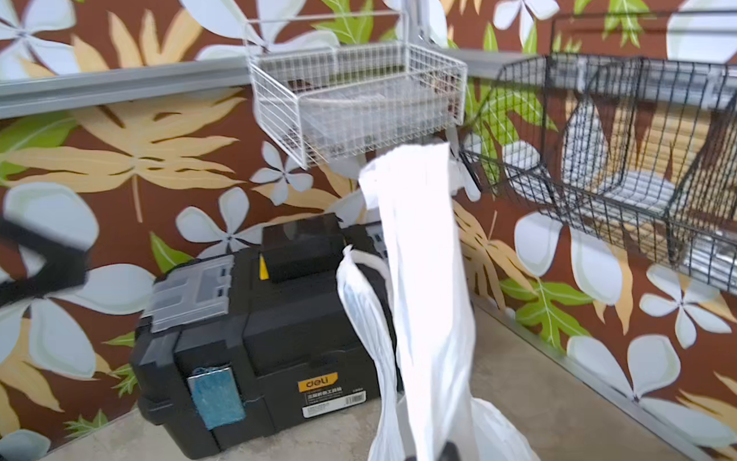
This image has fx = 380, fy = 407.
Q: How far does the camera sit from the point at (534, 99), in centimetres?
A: 50.8 cm.
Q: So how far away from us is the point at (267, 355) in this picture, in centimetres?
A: 46.3 cm.
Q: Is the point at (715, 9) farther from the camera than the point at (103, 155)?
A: No.
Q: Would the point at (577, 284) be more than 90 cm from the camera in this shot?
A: No.
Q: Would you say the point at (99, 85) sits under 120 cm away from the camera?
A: Yes.
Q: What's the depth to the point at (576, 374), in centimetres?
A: 54.3 cm.
